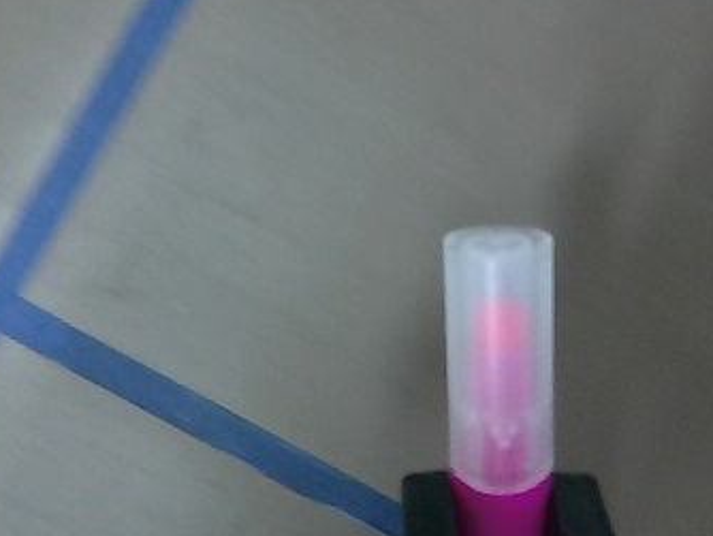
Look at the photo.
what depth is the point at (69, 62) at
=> Roughly 23.3 centimeters from the viewpoint.
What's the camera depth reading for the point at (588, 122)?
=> I'd estimate 23.0 centimeters.
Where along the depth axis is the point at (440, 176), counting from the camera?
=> Estimated at 23.4 centimeters.
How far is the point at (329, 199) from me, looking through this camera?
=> Estimated at 23.6 centimeters.
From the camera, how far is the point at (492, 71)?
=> It's roughly 22.9 centimeters from the lens.
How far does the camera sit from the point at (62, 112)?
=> Roughly 23.5 centimeters from the viewpoint.
